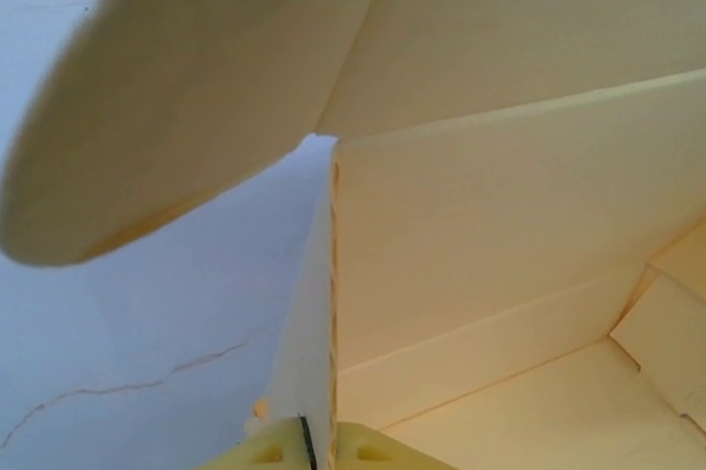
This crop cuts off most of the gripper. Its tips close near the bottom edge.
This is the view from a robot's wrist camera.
How far is the paper box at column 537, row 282 from my fingertips? A rough figure will do. Answer: 9cm
